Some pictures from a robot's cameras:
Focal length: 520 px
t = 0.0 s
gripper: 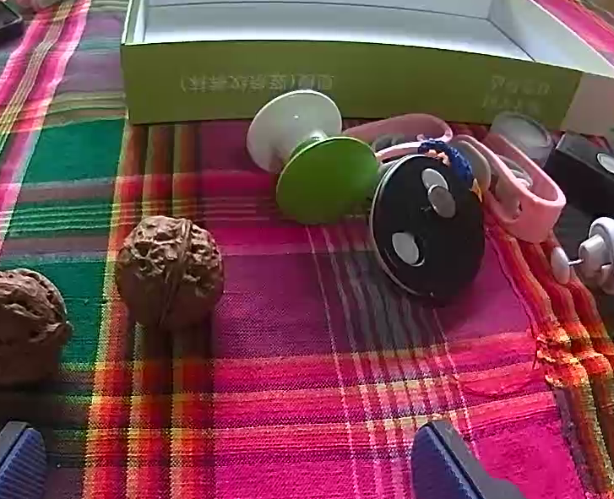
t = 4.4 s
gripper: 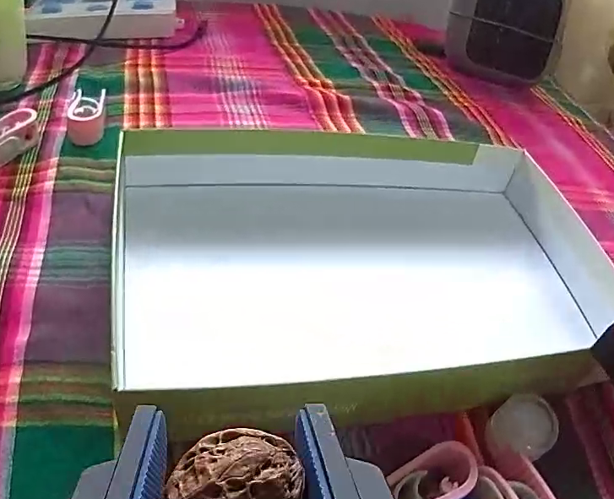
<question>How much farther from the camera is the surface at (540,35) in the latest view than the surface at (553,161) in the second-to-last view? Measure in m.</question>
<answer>0.265</answer>
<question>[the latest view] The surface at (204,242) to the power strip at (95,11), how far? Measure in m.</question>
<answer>0.290</answer>
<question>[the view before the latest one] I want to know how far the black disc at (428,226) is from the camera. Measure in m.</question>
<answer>0.150</answer>
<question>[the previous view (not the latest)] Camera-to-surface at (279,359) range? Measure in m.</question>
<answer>0.132</answer>
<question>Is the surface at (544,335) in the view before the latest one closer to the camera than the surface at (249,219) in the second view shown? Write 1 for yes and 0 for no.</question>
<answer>1</answer>
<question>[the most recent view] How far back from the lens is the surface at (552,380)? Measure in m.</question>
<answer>0.203</answer>
